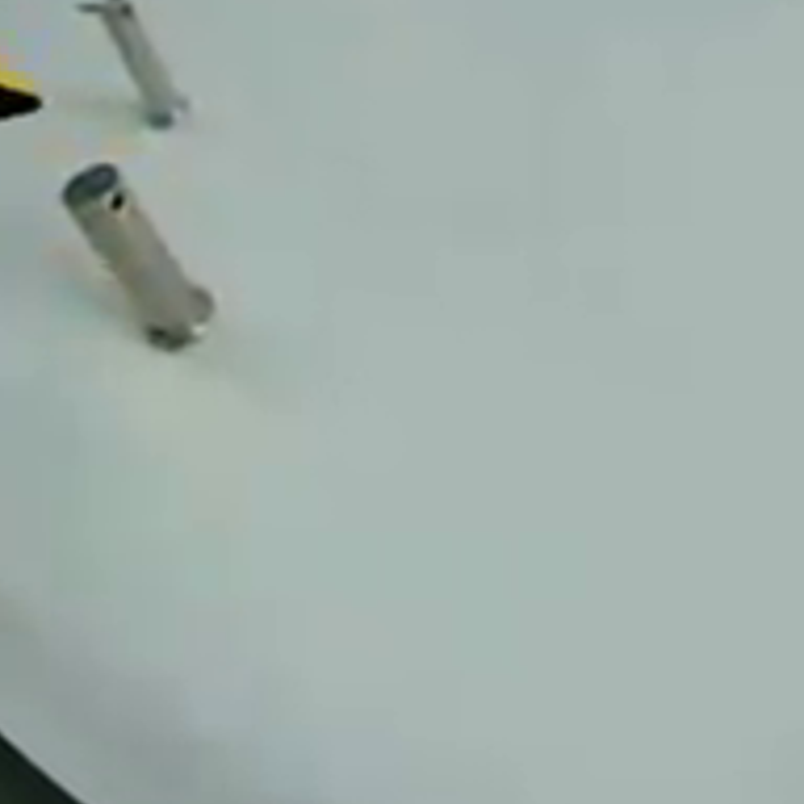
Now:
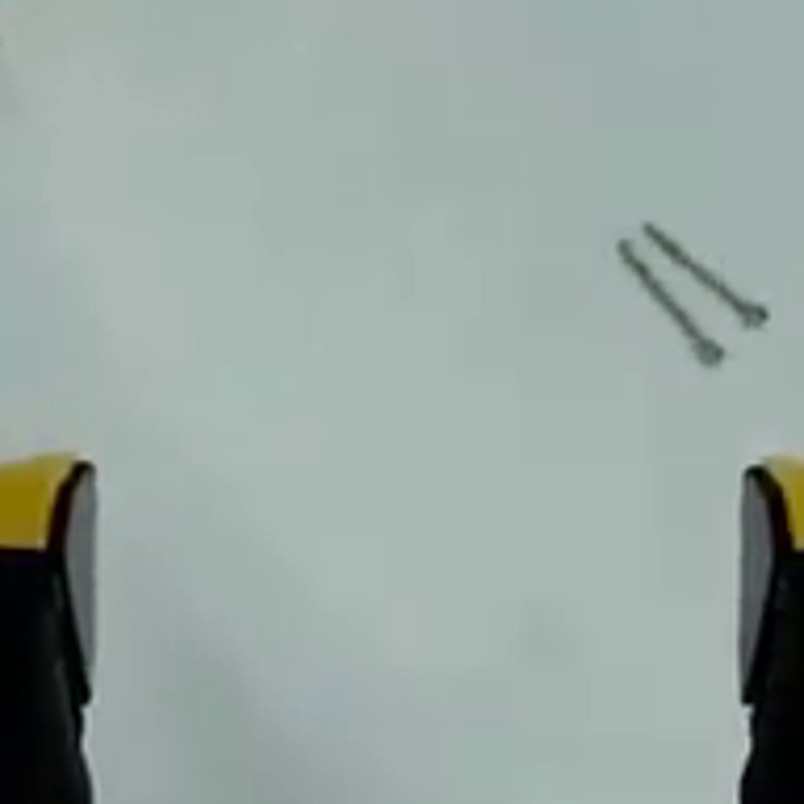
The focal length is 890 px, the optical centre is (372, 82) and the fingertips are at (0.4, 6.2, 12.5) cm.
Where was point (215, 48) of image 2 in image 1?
[373, 23]
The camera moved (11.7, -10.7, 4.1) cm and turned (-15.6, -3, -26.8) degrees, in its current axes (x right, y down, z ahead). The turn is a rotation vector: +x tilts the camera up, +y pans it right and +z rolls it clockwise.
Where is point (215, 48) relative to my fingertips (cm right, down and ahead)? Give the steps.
In image 1: (373, 23)
Lens distortion: small
Corrected for the turn = (373, 23) rotated by (15.6, 3, 26.8) degrees = (506, -204)
Shift in x = 506 - 215 = 291 px
Pixels from centre = 506 - 372 = 134 px
Depth = (focal length · move right - pixels from centre · move ahead) / shift = (890 · 11.7 - 134 · 4.1) / 291 = (10413 - 549.4) / 291 = 9863.6 / 291 = 33.9 cm
Right of the camera = (x - centre x) · depth / focal length = (215 - 372) · 33.9 / 890 = -6.0 cm
Down from the camera = (y - centre y) · depth / focal length = (48 - 82) · 33.9 / 890 = -1.3 cm
From the fingertips = (right, down, depth) - fingertips = (-6.0, -1.3, 33.9) - (0.4, 6.2, 12.5) = (-6.4, -7.5, 21.4) cm
Between the fingers? no
